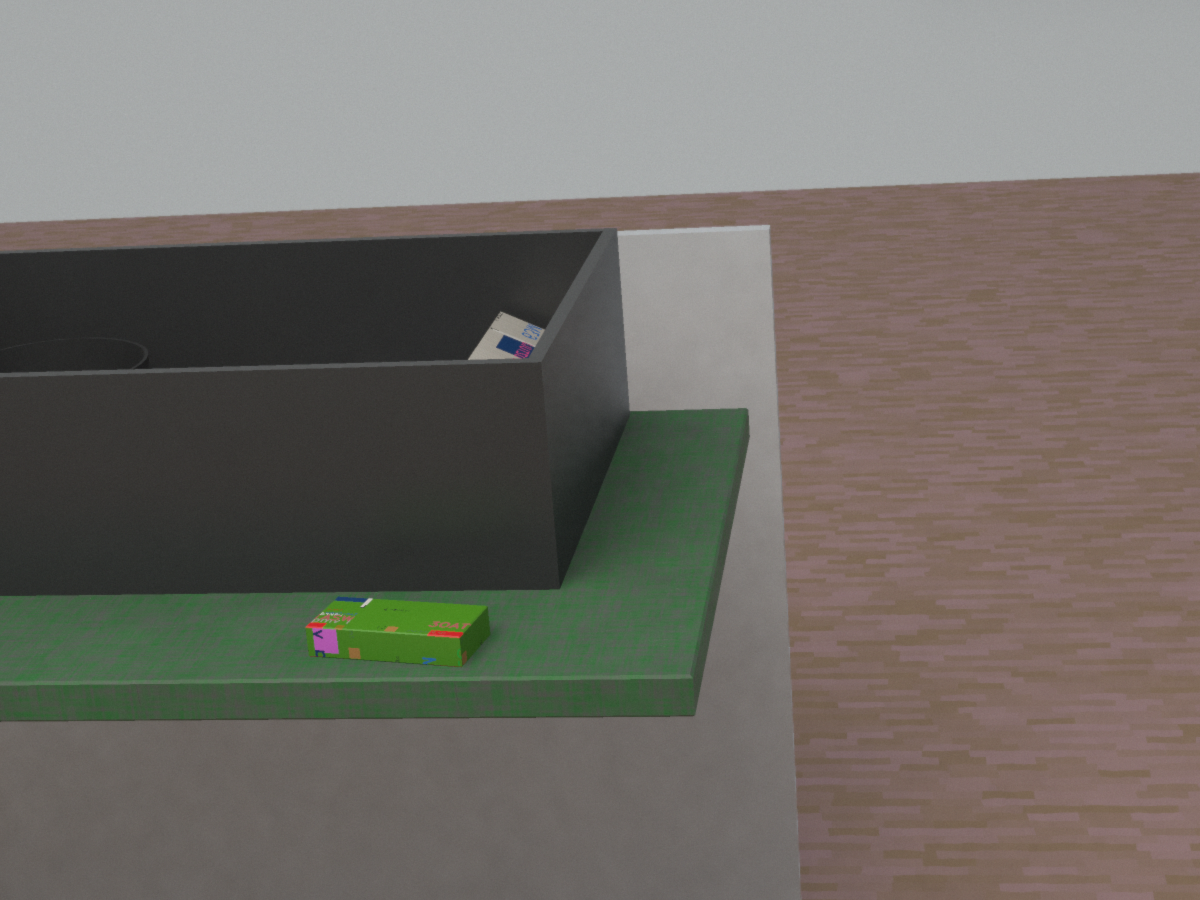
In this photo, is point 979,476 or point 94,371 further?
point 979,476

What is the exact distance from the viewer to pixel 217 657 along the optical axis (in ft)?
4.881

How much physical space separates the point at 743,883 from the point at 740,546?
0.392 metres

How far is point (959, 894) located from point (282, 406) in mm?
1275

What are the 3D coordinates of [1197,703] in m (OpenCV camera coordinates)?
(0.801, 0.340, 2.923)

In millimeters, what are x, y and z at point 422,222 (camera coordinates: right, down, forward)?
(-495, -635, 6081)

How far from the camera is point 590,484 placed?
1706 mm

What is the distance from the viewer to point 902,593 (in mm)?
3349

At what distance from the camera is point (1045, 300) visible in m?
4.867

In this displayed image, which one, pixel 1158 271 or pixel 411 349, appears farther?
pixel 1158 271

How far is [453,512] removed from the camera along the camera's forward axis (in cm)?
155.1

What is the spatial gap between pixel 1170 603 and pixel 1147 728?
1.385 feet

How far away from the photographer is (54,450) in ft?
5.180

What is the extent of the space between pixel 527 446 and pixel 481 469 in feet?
0.125

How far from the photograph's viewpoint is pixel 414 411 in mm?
1530

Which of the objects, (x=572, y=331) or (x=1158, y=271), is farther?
(x=1158, y=271)

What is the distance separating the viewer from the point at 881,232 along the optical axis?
219.92 inches

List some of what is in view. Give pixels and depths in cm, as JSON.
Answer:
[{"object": "box", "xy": [398, 631], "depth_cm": 145.1}]
